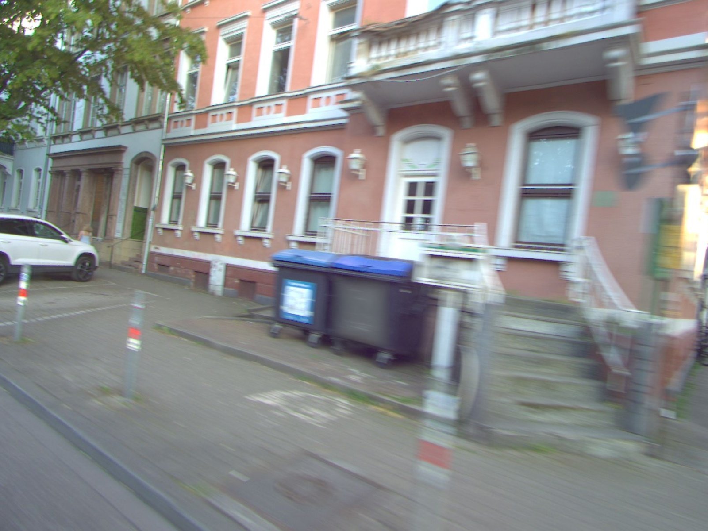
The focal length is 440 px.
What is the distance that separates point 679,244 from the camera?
399 centimetres

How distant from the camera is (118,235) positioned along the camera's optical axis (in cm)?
1792

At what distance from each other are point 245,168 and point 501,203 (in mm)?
8331

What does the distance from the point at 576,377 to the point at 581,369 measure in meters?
0.14

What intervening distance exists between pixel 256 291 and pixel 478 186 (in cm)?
705

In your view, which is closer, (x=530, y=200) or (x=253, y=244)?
(x=530, y=200)

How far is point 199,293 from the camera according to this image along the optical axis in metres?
13.2

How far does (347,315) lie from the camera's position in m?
6.11

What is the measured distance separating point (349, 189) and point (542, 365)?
609 cm

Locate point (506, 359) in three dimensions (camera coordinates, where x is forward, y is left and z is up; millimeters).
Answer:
(4692, -1688, -1000)

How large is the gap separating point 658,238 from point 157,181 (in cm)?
1608

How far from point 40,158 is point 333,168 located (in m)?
20.2

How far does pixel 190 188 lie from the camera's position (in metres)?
15.1

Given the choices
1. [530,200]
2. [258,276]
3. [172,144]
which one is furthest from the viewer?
[172,144]

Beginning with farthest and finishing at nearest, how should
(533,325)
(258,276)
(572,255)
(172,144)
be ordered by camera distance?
1. (172,144)
2. (258,276)
3. (572,255)
4. (533,325)

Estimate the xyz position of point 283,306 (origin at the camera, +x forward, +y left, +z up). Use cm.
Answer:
(691, 109, -63)

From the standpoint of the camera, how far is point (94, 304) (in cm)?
899

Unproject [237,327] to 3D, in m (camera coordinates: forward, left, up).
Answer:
(7.70, 2.00, -1.05)

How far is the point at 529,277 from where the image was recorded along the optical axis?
7.12 meters

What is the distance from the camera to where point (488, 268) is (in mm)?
4348

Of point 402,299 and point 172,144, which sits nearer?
point 402,299

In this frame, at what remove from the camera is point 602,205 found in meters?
6.54

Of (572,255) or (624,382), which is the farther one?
(572,255)
